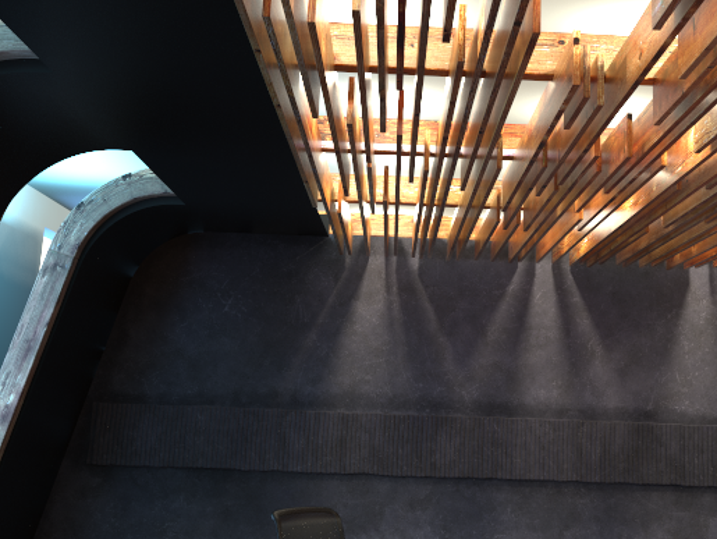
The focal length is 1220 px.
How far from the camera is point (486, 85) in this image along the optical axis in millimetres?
4744

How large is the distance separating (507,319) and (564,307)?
461 mm

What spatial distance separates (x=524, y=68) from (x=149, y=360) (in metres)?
6.15

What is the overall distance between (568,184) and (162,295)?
435 centimetres

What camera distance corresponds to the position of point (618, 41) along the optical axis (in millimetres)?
4807

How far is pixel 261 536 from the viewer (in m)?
9.53

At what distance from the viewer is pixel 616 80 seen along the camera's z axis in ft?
15.0

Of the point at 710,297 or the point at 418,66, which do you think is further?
the point at 710,297

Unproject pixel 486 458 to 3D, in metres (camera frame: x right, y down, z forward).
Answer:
(0.98, 1.41, 9.52)

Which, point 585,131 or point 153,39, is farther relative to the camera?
point 585,131

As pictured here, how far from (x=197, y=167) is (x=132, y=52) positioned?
231 centimetres

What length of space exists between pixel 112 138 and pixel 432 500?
4.45 metres

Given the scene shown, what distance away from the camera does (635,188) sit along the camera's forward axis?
6.27 m

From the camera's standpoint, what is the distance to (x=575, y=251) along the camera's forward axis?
9.29 meters

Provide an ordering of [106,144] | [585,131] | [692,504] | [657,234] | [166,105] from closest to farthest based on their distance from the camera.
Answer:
1. [585,131]
2. [166,105]
3. [106,144]
4. [657,234]
5. [692,504]

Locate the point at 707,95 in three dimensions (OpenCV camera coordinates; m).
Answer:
(1.27, -0.62, 4.33)

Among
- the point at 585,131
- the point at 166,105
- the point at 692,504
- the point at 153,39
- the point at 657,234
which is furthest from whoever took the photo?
the point at 692,504

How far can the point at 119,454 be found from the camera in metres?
9.60

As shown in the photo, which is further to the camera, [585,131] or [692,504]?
[692,504]

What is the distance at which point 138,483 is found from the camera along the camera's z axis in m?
9.59

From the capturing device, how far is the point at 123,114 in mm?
5662

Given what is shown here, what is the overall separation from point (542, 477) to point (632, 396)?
0.93m

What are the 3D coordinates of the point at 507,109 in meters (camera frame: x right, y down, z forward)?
(0.58, -0.61, 4.67)
